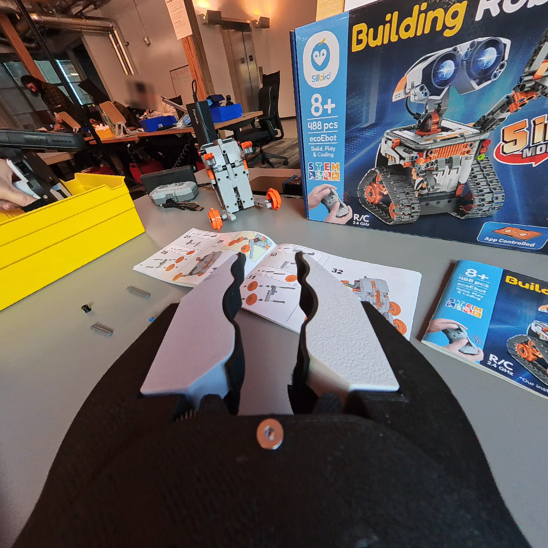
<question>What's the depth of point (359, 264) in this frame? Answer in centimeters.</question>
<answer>27.5 cm</answer>
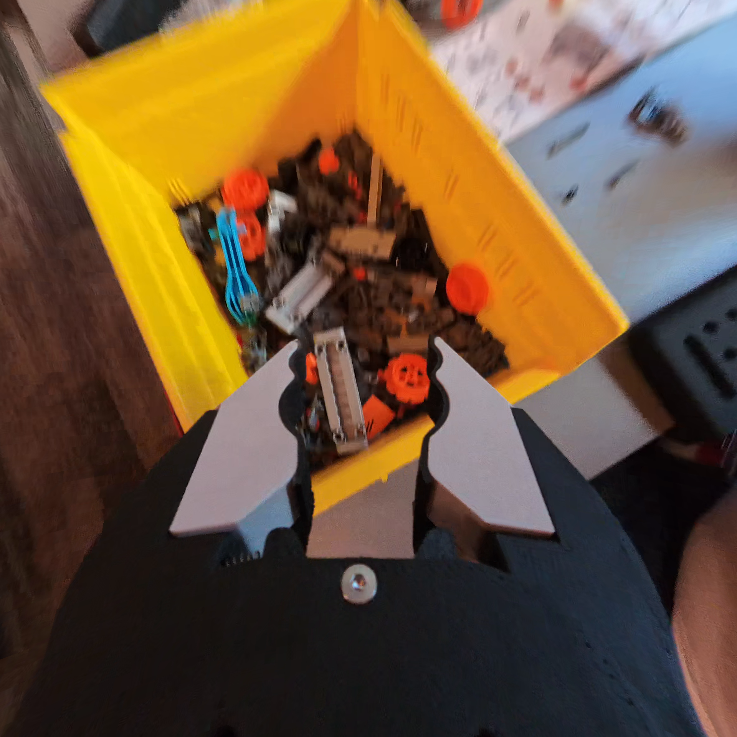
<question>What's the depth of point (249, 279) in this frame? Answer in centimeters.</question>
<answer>24.1 cm</answer>
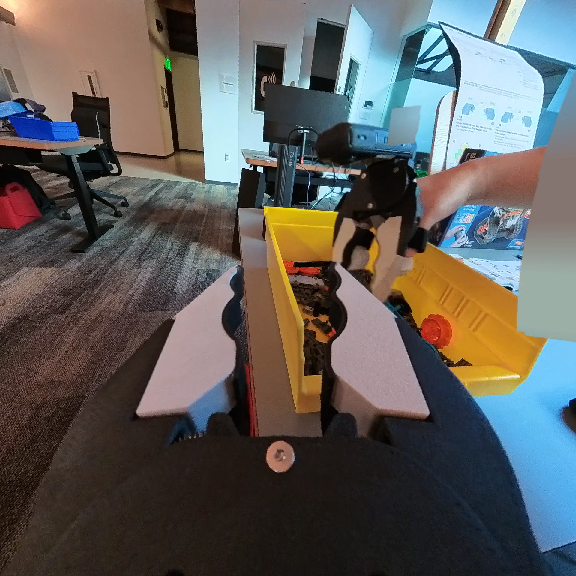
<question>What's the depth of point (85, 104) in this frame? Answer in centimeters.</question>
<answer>228.0 cm</answer>
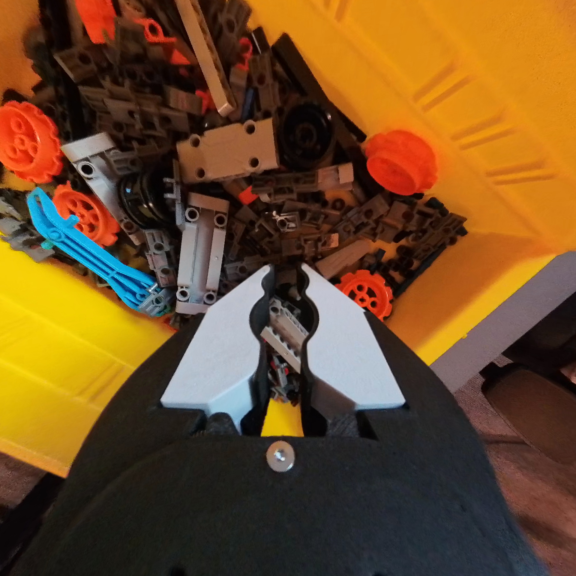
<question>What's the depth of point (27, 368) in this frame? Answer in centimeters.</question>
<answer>11.5 cm</answer>
